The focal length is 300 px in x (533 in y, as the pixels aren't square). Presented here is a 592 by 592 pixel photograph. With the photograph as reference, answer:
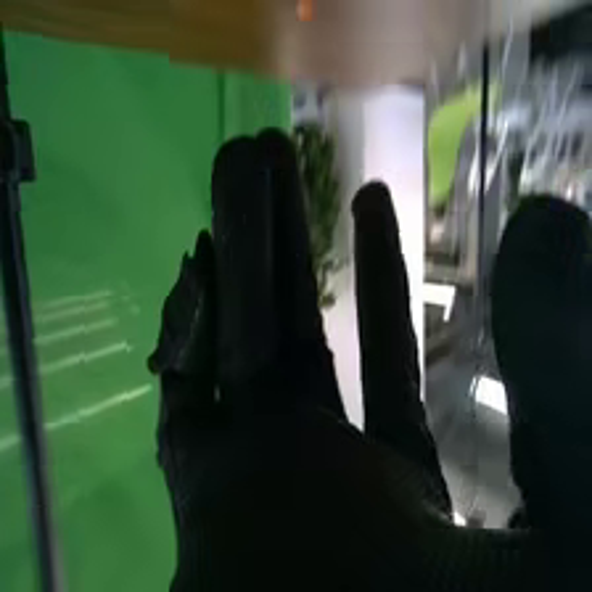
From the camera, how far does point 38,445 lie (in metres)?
0.29

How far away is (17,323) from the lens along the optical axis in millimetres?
274

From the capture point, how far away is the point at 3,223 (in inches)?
10.41

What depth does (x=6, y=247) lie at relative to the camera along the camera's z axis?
26.6 cm
